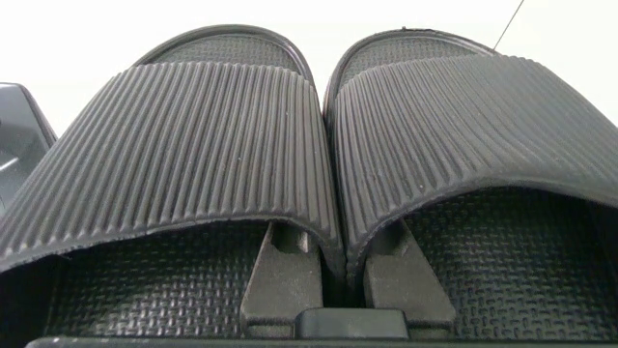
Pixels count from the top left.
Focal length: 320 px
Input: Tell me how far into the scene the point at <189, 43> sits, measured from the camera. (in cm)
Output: I'd say 16.2 centimetres.
